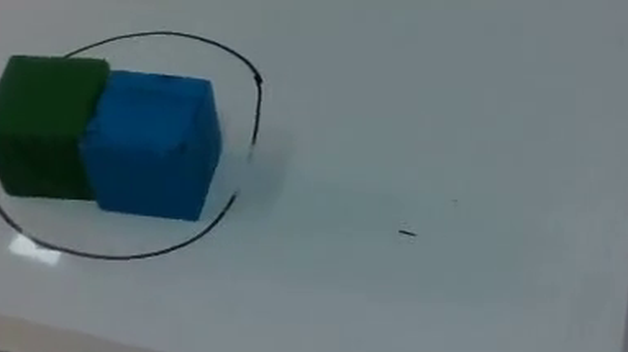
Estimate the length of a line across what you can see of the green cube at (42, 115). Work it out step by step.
Actual size ≈ 6.8 cm
Opposite edges: (31, 196), (50, 58)
Apparent size = √((50 - 31)² + (196 - 58)²) = 139 px
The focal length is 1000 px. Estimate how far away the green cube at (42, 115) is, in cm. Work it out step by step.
Depth = focal length · actual size / apparent size = 1000 · 6.8 / 139 = 48.9 cm
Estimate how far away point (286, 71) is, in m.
0.552
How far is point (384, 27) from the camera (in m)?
0.572
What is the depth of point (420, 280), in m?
0.459
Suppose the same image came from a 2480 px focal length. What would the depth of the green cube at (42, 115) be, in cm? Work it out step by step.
Depth = focal length · actual size / apparent size = 2480 · 6.8 / 139 = 121.3 cm
